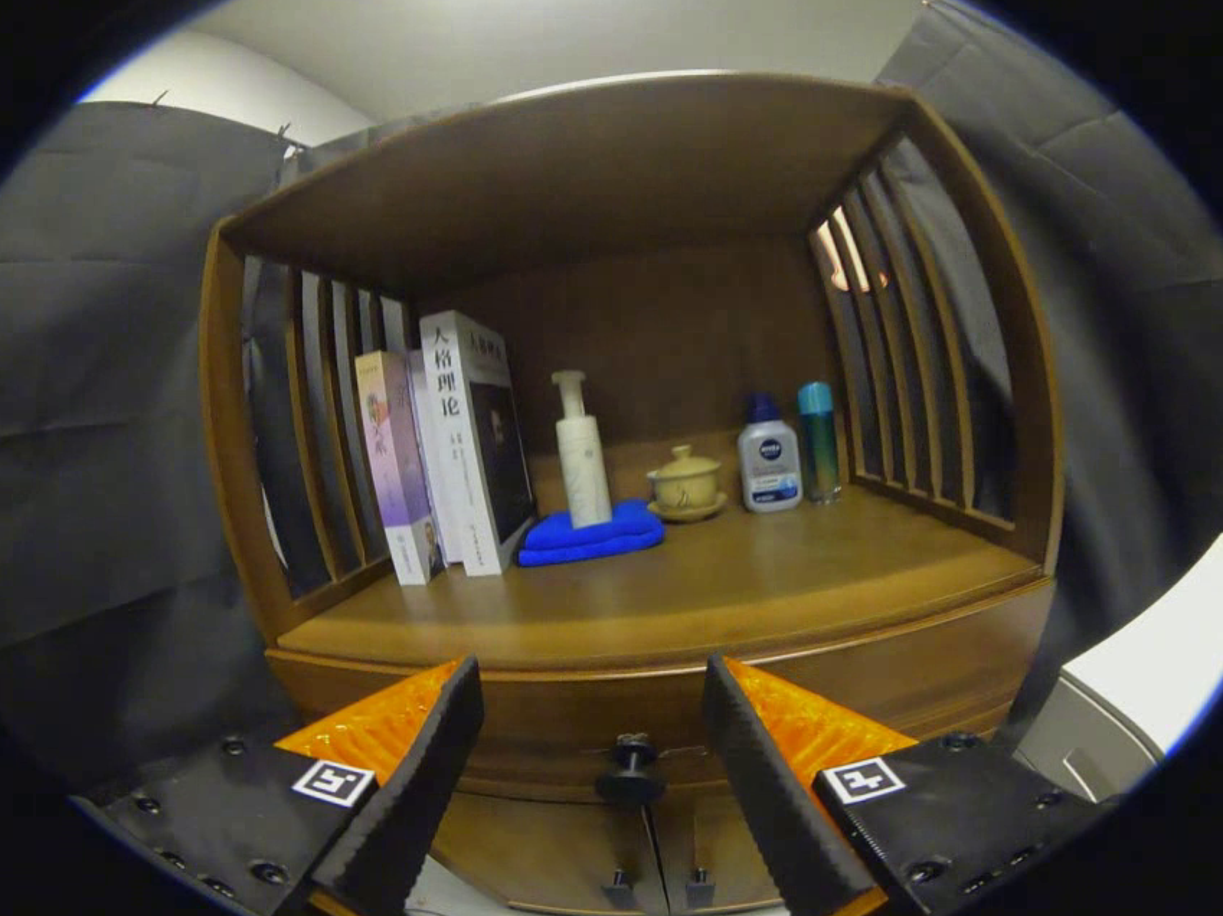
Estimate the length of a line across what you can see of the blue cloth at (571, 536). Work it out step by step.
Physical size ≈ 13.0 cm
Endpoints: (522, 545), (661, 520)
Size in the image = √((661 − 522)² + (545 − 520)²) = 141 px
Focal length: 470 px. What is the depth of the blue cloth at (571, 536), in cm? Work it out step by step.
Distance from the camera = focal length × physical size ÷ size in the image = 470 × 13.0 ÷ 141 = 43.3 cm
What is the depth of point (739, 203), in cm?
39.4
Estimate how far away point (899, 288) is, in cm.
32.4
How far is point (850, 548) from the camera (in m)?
0.322
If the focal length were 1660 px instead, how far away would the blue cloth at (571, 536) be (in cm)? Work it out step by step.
Distance from the camera = focal length × physical size ÷ size in the image = 1660 × 13.0 ÷ 141 = 153.0 cm
